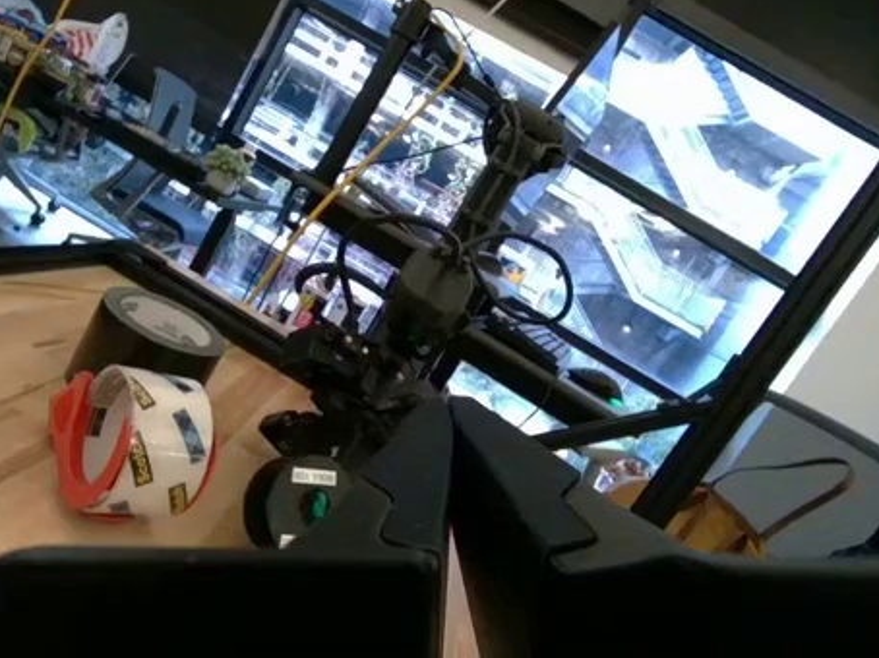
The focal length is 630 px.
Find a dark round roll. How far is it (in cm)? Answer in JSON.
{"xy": [144, 335], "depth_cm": 47.2}
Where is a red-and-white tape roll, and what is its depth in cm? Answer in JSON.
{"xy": [130, 415], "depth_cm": 34.7}
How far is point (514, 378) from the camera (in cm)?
113.8
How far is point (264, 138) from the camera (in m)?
3.58
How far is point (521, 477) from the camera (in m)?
0.07
